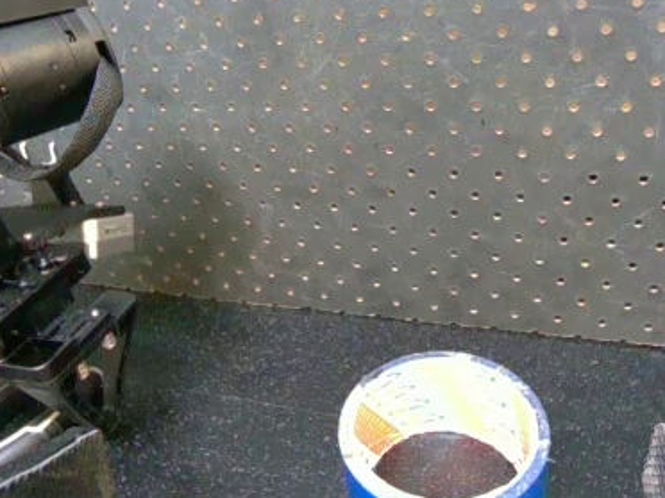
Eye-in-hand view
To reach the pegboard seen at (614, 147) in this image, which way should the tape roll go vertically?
up
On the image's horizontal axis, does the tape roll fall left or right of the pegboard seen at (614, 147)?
left
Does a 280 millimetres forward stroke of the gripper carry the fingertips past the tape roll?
yes
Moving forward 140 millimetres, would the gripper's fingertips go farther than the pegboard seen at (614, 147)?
no
